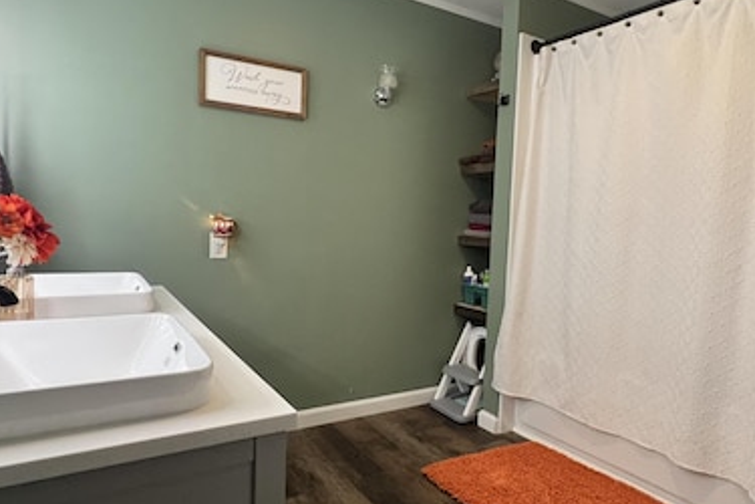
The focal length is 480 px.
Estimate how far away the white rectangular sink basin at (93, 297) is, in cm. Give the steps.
Opposite edges: (33, 296), (153, 291)
Physical span ~ 35.4 cm
Span in the image = sqrt((153 - 33)**2 + (296 - 291)**2) = 120 px
Distance from the camera = focal length * physical span / span in the image = 480 * 35.4 / 120 = 141.6 cm
